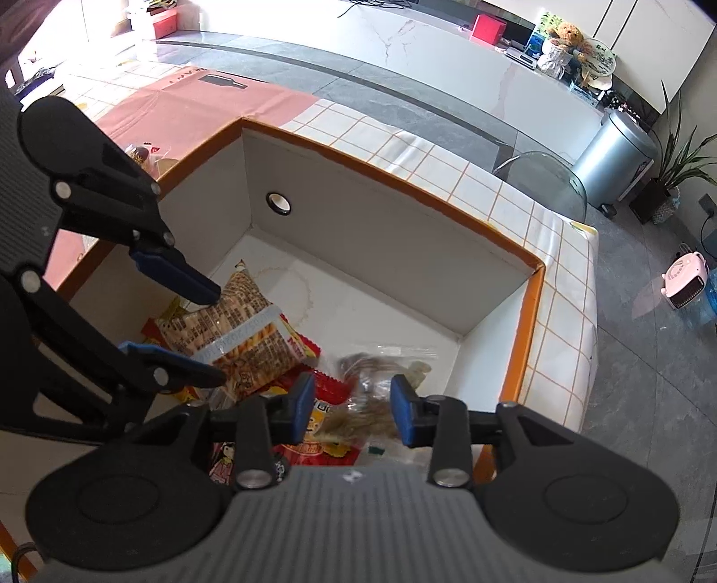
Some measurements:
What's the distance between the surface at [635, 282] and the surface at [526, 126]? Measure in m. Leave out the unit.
0.835
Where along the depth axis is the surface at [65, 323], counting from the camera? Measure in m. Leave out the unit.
0.076
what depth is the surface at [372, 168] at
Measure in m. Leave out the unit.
0.184
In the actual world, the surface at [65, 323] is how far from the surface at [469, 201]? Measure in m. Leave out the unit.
0.376
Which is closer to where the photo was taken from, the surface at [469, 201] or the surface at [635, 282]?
surface at [469, 201]
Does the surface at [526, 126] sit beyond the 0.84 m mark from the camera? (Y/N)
Y.
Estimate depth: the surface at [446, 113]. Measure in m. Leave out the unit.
1.212
